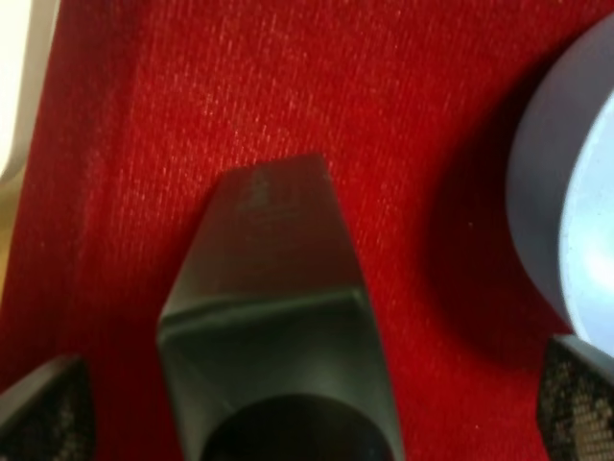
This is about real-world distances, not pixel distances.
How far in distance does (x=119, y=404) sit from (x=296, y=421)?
0.14 metres

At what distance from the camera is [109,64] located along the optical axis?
0.591 ft

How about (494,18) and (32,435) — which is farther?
(494,18)

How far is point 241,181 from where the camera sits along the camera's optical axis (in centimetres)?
16.6

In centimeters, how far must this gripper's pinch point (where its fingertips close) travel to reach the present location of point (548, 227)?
6.6

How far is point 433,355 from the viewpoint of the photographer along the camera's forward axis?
0.692 feet

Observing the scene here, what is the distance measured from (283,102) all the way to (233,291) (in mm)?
98

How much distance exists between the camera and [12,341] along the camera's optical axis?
21.1cm

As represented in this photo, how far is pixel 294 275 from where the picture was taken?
97 millimetres

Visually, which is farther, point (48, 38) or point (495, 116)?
point (48, 38)

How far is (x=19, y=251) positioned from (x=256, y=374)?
0.506 feet

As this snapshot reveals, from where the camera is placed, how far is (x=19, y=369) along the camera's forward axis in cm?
21.1

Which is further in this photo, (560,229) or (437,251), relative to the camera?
(437,251)

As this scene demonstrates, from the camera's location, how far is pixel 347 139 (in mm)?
183

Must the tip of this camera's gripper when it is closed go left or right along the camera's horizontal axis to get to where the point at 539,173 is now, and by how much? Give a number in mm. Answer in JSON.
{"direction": "right", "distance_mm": 55}

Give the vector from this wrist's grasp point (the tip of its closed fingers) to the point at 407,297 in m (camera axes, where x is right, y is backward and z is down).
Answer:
(0.032, -0.083, -0.007)

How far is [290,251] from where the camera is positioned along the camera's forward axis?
0.11 metres

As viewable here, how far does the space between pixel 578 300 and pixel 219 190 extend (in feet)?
0.40

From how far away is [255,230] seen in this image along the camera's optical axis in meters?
0.12

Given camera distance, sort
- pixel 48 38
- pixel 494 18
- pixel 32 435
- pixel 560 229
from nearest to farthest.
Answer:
pixel 32 435 → pixel 560 229 → pixel 494 18 → pixel 48 38

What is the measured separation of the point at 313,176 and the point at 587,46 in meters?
0.08

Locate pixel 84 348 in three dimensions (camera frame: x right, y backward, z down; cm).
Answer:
(-7.8, -20.4, 4.1)

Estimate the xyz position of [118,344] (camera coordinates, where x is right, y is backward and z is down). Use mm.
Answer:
(-66, -204, 39)

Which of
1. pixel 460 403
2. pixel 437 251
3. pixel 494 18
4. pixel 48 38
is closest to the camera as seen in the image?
pixel 494 18

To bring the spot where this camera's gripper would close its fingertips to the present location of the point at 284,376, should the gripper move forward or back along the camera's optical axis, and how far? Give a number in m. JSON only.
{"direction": "back", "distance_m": 0.029}

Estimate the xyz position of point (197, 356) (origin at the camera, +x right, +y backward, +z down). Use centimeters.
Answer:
(-1.7, -9.0, 1.9)

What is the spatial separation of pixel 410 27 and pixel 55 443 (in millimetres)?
141
